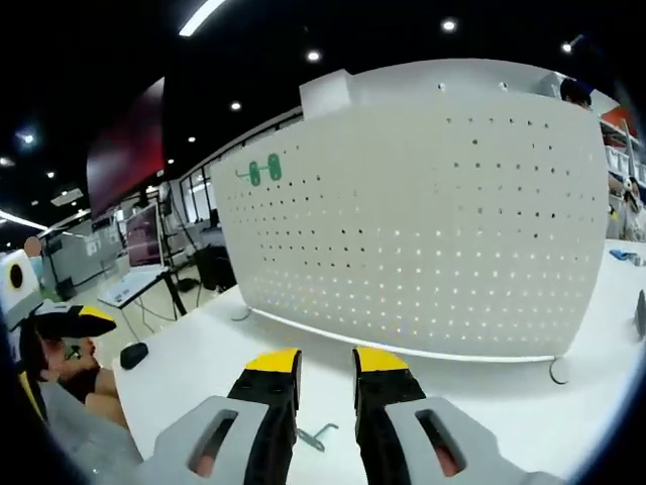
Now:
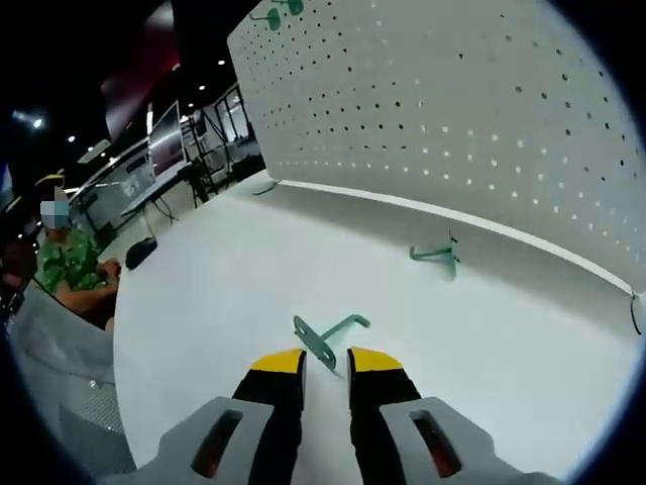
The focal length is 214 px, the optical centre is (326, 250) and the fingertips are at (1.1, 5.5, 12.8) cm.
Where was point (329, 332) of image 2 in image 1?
[317, 434]
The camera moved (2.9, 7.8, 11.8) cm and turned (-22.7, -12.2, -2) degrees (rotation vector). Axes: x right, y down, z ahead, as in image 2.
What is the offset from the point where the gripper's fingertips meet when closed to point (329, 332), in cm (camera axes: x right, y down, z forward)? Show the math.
Match in image 1: (317, 434)
Lens distortion: too large to triangulate
Estimated depth ~ 14.3 cm
Right of the camera ~ 0.2 cm
Down from the camera ~ 5.8 cm
Offset = (right, down, depth) - fingertips = (0.2, 5.8, 14.3) - (1.1, 5.5, 12.8) = (-0.9, 0.3, 1.5) cm
Would the fingertips close on that exact spot? no
